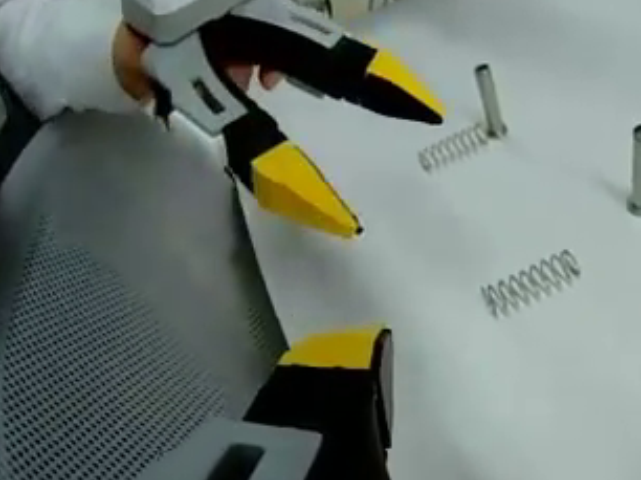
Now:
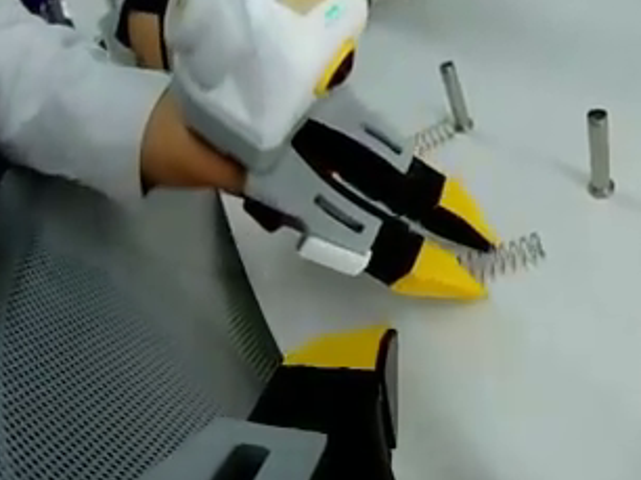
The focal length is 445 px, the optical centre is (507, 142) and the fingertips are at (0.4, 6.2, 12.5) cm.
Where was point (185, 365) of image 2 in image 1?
[194, 372]
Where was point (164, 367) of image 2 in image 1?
[172, 374]
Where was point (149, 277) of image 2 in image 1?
[161, 279]
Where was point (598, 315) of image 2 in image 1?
[628, 335]
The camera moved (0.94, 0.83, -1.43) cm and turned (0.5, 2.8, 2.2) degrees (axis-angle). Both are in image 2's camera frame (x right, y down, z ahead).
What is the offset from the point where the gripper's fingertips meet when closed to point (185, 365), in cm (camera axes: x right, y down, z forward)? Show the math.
Match in image 1: (194, 372)
Lens distortion: too large to triangulate
Estimated depth ≈ 17.7 cm
Right of the camera ≈ -18.1 cm
Down from the camera ≈ 12.6 cm
From the fingertips = (right, down, depth) - fingertips = (-18.1, 12.6, 17.7) - (0.4, 6.2, 12.5) = (-18.5, 6.4, 5.2) cm
If I closed now, would that point be between the fingertips? no
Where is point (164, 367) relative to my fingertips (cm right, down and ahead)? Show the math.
Match in image 1: (172, 374)
Lens distortion: too large to triangulate
Estimated depth ≈ 16.2 cm
Right of the camera ≈ -18.5 cm
Down from the camera ≈ 12.1 cm
From the fingertips = (right, down, depth) - fingertips = (-18.5, 12.1, 16.2) - (0.4, 6.2, 12.5) = (-18.9, 5.9, 3.7) cm
If I closed now, would that point be between the fingertips? no
